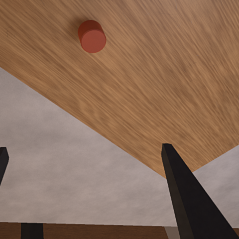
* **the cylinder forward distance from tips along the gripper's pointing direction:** 0.146 metres
